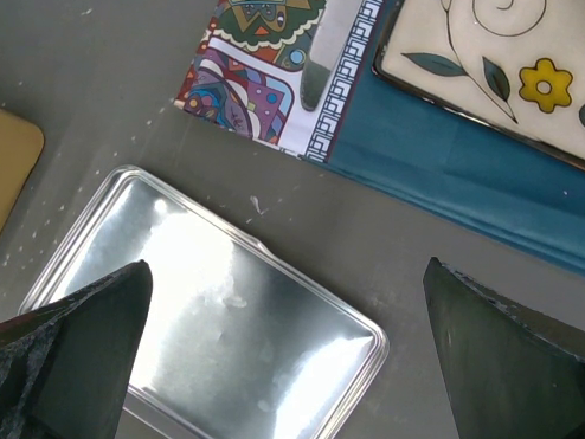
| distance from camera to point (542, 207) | 28cm. |
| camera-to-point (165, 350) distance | 28cm. |
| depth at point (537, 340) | 9cm. |
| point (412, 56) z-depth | 27cm. |
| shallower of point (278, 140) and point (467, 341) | Point (467, 341). |
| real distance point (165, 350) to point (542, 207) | 24cm. |
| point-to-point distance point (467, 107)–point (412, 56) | 4cm. |
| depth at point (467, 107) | 27cm. |
